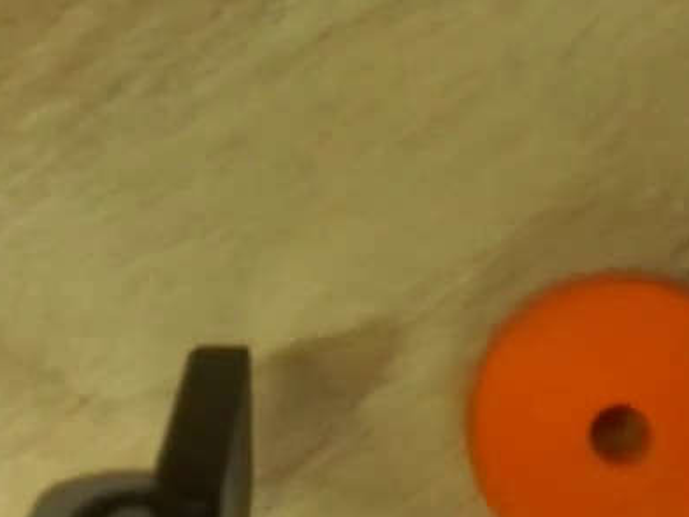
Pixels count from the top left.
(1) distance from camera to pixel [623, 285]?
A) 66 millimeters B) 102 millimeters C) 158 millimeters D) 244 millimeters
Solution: C
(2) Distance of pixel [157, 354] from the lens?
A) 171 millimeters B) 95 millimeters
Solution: A
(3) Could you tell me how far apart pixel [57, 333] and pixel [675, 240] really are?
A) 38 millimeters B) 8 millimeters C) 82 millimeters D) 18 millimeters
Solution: C
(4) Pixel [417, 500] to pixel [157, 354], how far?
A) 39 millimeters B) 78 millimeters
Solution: A
